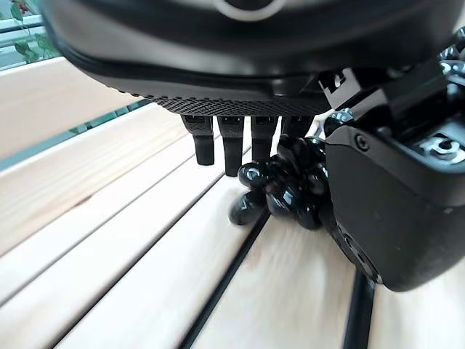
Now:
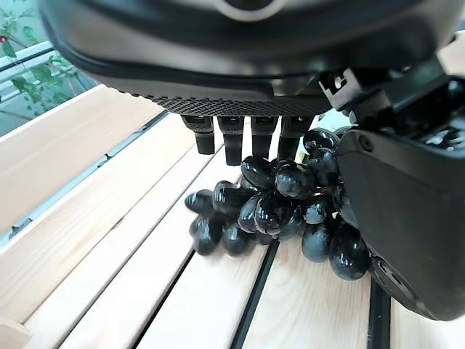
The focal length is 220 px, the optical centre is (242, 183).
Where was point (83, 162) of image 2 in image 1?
[58, 128]
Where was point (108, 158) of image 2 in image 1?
[87, 129]
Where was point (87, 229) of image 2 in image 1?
[47, 200]
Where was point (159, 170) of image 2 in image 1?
[141, 153]
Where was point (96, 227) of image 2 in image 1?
[58, 200]
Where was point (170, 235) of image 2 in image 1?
[136, 220]
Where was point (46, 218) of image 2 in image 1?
[2, 179]
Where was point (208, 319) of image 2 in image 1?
[154, 318]
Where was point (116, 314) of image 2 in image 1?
[54, 297]
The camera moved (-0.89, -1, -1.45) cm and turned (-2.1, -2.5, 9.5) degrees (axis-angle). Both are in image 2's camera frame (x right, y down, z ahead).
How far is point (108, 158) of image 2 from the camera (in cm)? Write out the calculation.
Match in image 1: (87, 129)
Lens distortion: small
Without the rotation = (87, 129) rotated by (2.1, 2.5, -9.5) degrees = (93, 147)
Disparity in x = 93 − 108 = -15 px
Pixels from centre = 93 − 242 = -149 px
Depth = (focal length × move right − pixels from centre × move ahead) / disparity = (220 × (-0.89) − (-149) × (-1.45)) / (-15) = (-195.8 − 216.05) / (-15) = -411.85 / (-15) = 27.5 cm
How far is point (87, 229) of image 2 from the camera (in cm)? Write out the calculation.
Match in image 1: (47, 200)
Lens distortion: small
Without the rotation = (47, 200) rotated by (2.1, 2.5, -9.5) degrees = (69, 221)
Disparity in x = 69 − 87 = -18 px
Pixels from centre = 69 − 242 = -173 px
Depth = (focal length × move right − pixels from centre × move ahead) / disparity = (220 × (-0.89) − (-173) × (-1.45)) / (-18) = (-195.8 − 250.85) / (-18) = -446.65 / (-18) = 24.8 cm
